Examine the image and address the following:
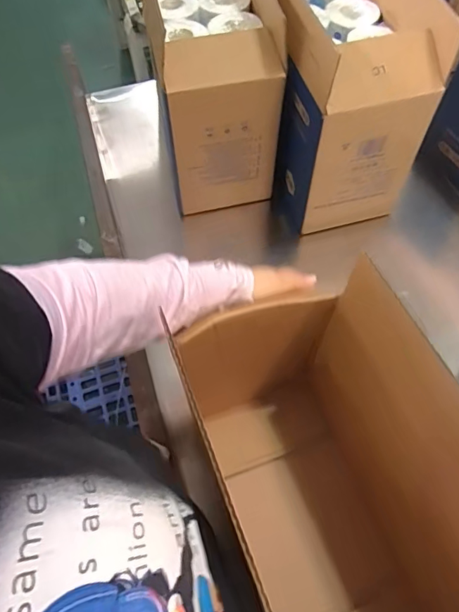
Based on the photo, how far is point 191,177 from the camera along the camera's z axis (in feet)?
2.960

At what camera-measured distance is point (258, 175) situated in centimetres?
94.0

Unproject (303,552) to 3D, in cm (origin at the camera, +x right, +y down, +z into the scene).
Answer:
(10.6, 34.7, 73.5)

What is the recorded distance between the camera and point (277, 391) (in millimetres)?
800

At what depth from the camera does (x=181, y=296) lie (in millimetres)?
502

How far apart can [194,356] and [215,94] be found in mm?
429

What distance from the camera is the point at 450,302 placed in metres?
1.101

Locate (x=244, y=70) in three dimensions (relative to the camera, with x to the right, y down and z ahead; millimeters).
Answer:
(25, -391, 717)

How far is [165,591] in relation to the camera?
0.868 feet

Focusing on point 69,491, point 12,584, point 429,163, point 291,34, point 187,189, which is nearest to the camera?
point 12,584

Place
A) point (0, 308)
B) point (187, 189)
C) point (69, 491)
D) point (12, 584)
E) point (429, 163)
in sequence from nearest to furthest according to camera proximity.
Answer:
point (12, 584) → point (69, 491) → point (0, 308) → point (187, 189) → point (429, 163)

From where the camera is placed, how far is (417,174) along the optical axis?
3.595 feet

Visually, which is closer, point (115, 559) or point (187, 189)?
point (115, 559)

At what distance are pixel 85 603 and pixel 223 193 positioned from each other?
0.830 m

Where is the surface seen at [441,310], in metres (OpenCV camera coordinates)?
(0.498, -0.001, 1.110)

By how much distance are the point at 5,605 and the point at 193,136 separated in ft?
2.423

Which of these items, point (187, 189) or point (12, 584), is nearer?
point (12, 584)

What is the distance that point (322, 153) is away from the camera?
2.471 feet

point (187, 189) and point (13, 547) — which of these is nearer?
point (13, 547)

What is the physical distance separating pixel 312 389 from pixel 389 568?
25.3 cm

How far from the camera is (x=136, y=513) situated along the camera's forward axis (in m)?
0.267

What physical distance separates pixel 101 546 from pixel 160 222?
1.015 metres

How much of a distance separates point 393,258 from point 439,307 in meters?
0.172
